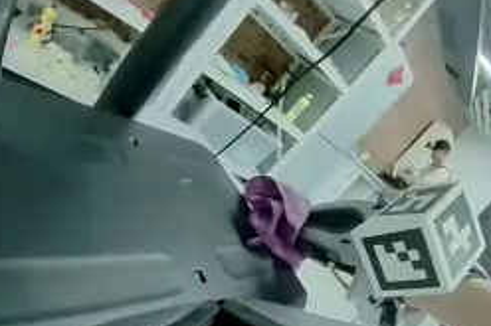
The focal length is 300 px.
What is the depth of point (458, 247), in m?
0.180
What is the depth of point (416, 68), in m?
2.880
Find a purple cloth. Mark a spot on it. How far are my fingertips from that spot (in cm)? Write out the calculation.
Where the fingertips would meet: at (232, 296), depth: about 11.0 cm
Purple cloth: at (276, 210), depth: about 31.1 cm
Ahead = object depth - fingertip depth = 31.1 - 11.0 = 20.1 cm
Right of the fingertips: about 6.0 cm
Down from the fingertips: about 0.1 cm
Straight-line distance = sqrt(ahead^2 + right^2 + down^2) = sqrt(20.1^2 + 6.0^2 + 0.1^2) = 21.0 cm
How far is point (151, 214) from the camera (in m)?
0.219
